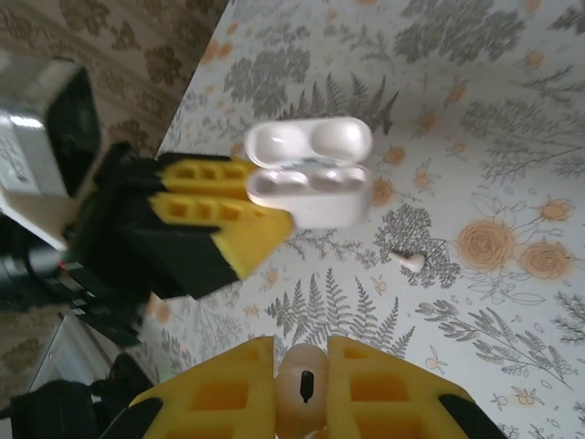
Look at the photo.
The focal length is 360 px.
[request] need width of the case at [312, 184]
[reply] roughly 5.7 centimeters
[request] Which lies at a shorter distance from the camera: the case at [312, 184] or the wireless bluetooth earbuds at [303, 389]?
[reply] the wireless bluetooth earbuds
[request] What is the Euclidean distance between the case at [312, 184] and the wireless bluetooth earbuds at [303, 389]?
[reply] roughly 10.6 centimeters
